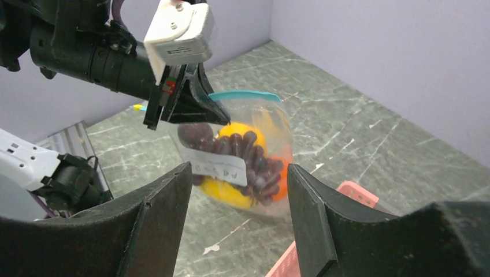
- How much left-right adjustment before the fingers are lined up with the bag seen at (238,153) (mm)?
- left: 9 millimetres
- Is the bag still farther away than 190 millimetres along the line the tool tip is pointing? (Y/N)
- N
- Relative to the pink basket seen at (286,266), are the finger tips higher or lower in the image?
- higher
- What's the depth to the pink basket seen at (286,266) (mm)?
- 415 millimetres
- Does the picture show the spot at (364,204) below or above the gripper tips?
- below
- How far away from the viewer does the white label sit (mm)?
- 361 millimetres
